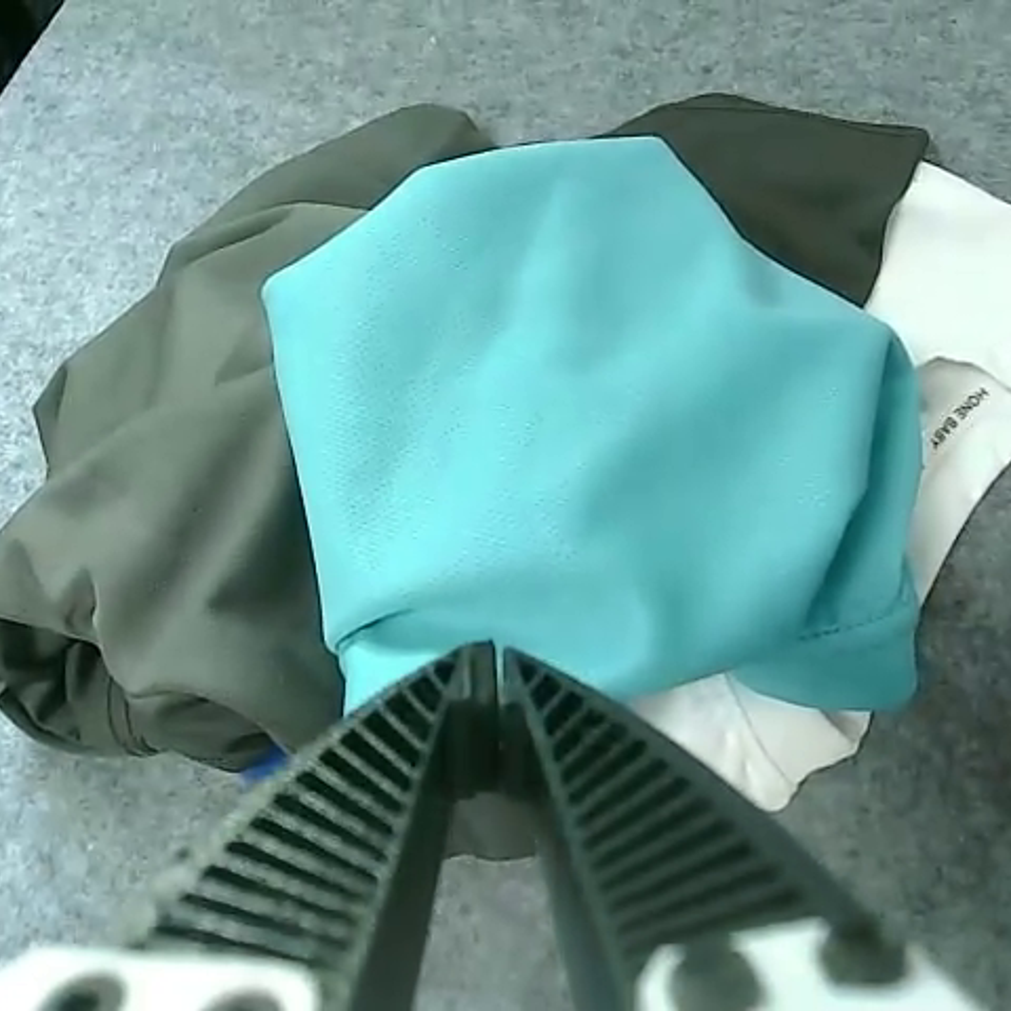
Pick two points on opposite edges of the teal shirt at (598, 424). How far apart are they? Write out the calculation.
Real size ≈ 15.8 cm
Edge pixels: (287, 424), (917, 424)
Size in the image = 917 − 287 = 630 px
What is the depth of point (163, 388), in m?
0.295
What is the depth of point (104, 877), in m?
0.296
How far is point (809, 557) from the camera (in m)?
0.208
